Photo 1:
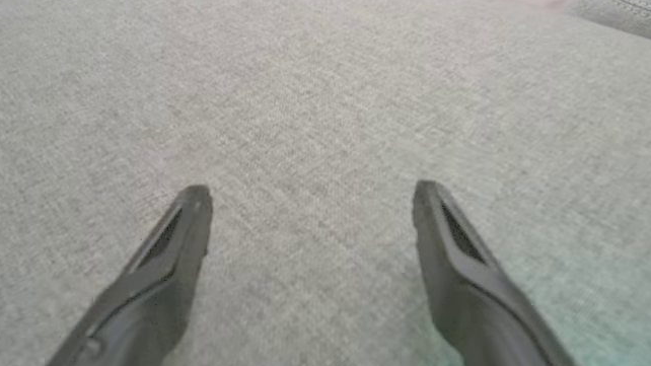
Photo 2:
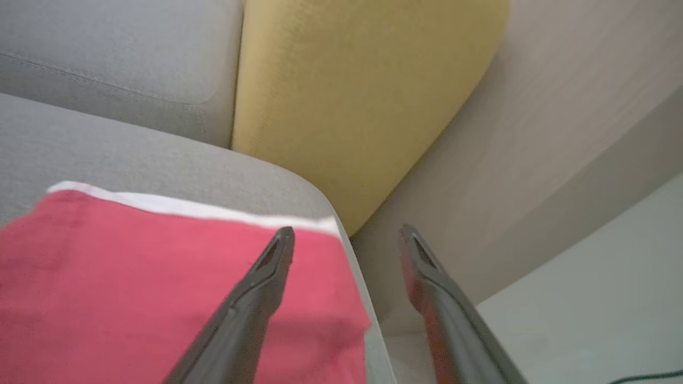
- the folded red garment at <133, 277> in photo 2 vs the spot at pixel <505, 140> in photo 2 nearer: folded red garment at <133, 277> in photo 2
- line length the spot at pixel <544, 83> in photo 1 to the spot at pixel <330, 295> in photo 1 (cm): 11.7
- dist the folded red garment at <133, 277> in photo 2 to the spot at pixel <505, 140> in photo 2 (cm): 47.0
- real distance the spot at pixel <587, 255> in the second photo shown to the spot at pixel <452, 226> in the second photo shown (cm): 27.6
